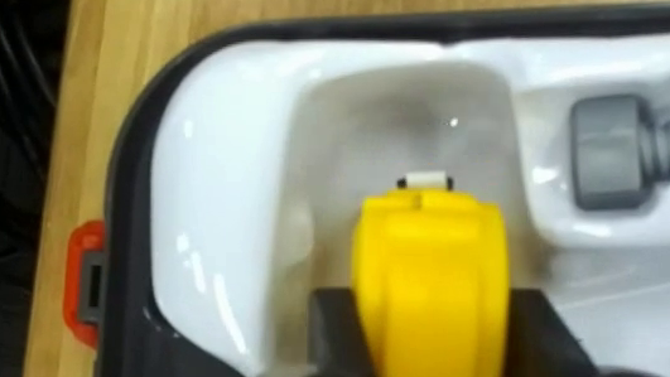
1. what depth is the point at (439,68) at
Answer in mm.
175
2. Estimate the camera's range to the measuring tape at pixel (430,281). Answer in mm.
161
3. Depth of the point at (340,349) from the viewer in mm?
143
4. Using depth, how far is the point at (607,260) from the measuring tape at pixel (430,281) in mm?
34
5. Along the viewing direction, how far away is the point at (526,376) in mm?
155
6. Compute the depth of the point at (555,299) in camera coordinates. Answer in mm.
178
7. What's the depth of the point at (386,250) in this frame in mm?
165
